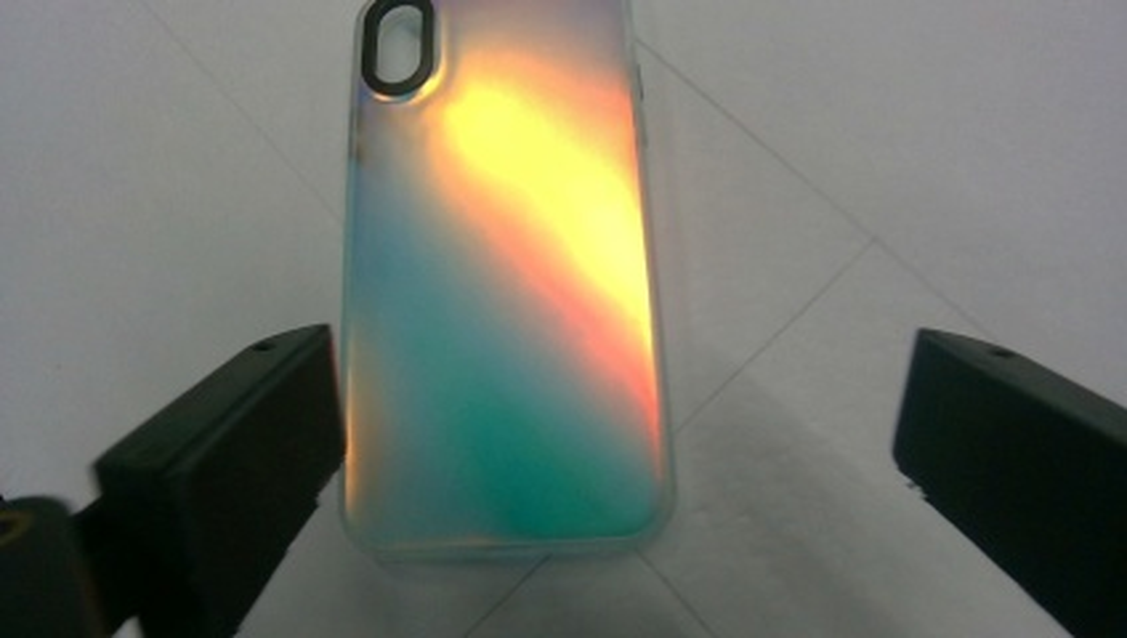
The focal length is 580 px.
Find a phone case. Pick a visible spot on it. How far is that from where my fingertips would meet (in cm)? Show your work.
Where the fingertips would meet: at (608, 352), depth ~ 11.2 cm
Phone case: at (506, 458), depth ~ 13.6 cm
Ahead = object depth - fingertip depth = 13.6 - 11.2 = 2.4 cm
Right of the fingertips ~ -2.2 cm
Down from the fingertips ~ 2.7 cm
Straight-line distance = sqrt(ahead**2 + right**2 + down**2) = sqrt(2.4**2 + (-2.2)**2 + 2.7**2) = 4.2 cm
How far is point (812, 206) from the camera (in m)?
0.143
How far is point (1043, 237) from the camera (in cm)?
13.7
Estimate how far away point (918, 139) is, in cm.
14.5
